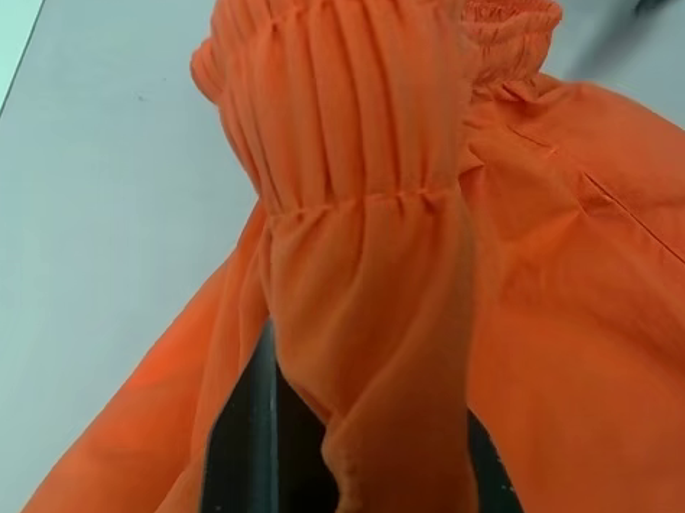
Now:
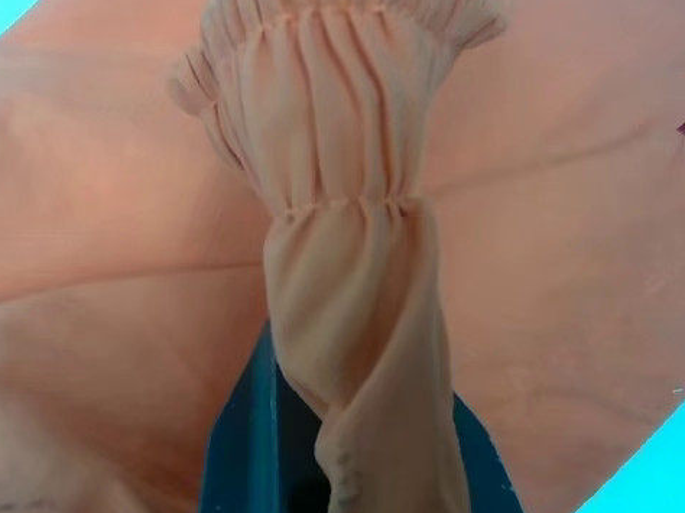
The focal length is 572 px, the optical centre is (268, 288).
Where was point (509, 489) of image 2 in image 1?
on the gripper
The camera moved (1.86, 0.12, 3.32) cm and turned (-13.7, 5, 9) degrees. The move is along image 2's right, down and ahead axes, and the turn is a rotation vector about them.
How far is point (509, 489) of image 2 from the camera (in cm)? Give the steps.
Same point in image 1: it moves with the camera, so can't triangulate
Depth ≈ 6.3 cm
